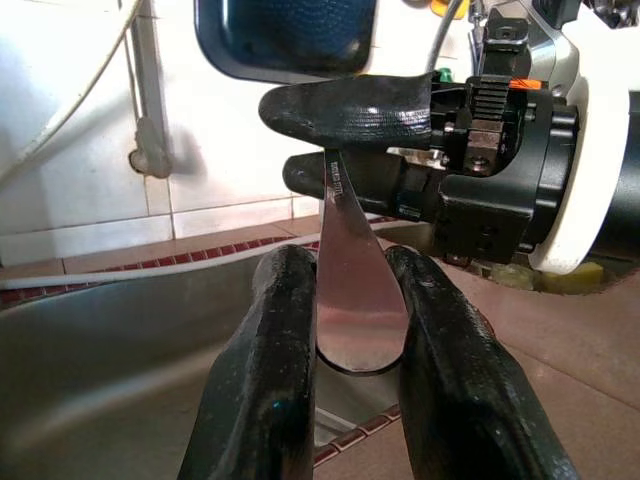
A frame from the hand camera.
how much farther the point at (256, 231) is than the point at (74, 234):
11.9cm
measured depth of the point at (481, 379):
5.9cm
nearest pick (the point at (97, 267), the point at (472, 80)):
the point at (472, 80)
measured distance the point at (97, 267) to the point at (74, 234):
5.9cm
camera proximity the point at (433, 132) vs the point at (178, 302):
the point at (433, 132)
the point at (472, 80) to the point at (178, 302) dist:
44.0cm
